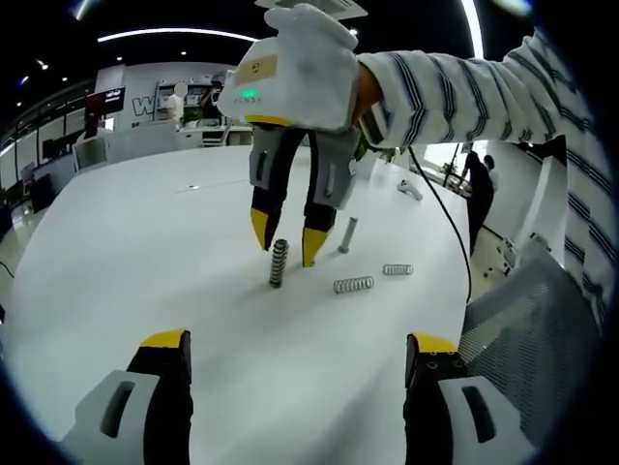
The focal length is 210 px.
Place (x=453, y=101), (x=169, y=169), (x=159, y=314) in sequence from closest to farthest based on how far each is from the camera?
1. (x=453, y=101)
2. (x=159, y=314)
3. (x=169, y=169)

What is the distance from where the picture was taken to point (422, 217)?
556 millimetres

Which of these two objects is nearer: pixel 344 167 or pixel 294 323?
pixel 344 167

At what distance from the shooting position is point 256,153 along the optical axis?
0.162 m

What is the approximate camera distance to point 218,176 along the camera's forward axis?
526 millimetres

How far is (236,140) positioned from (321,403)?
4004mm

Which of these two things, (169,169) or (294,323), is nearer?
(294,323)

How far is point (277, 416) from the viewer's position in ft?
0.366

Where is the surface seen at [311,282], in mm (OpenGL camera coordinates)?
(10, -49, -247)

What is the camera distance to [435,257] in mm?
361

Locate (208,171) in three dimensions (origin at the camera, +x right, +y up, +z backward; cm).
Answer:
(-29.4, 21.5, -55.5)

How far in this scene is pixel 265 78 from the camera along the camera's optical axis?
0.241 ft

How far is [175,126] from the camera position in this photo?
93.1 centimetres

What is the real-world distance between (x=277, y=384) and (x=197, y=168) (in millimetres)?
663

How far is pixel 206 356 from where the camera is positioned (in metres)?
0.141

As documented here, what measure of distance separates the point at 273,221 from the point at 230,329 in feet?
0.363

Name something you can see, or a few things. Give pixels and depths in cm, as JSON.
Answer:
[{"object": "sprung pin", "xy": [280, 262], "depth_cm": 21.0}]

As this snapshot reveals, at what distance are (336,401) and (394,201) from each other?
640mm
